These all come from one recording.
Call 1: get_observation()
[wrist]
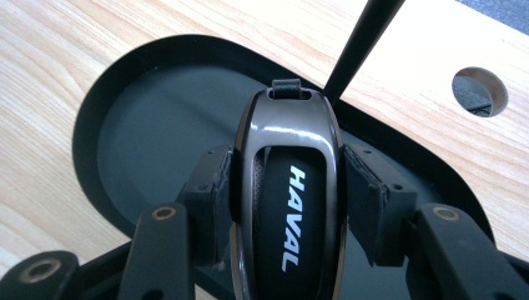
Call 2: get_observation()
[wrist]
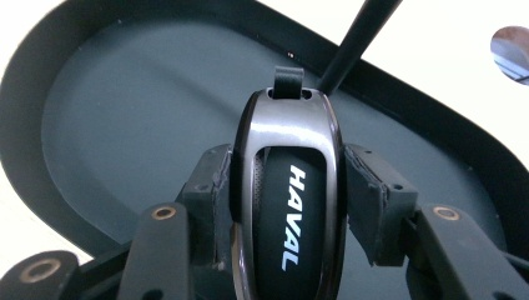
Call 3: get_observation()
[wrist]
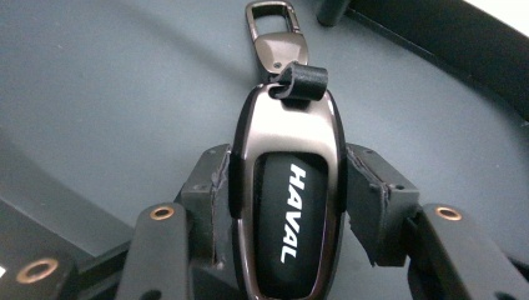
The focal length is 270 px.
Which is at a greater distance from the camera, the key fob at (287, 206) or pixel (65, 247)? pixel (65, 247)
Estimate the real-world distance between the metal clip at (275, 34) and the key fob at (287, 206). about 6.4cm
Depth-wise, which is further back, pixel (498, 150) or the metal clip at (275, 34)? pixel (498, 150)
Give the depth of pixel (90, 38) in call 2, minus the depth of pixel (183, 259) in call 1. 12.0cm
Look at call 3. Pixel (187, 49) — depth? about 12.3cm
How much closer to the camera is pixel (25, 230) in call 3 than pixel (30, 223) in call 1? 8.3cm
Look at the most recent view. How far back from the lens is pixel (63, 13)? about 12.2cm
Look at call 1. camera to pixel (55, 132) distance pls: about 21.3cm
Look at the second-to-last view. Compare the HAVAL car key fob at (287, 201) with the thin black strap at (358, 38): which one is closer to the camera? the HAVAL car key fob
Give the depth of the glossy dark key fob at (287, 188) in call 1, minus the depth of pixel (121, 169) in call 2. -6.9cm
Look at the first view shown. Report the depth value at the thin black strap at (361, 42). about 12.8cm
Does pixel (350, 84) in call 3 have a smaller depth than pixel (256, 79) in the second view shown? yep
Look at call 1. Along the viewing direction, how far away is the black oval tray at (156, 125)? about 21.8cm
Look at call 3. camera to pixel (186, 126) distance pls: about 11.9cm
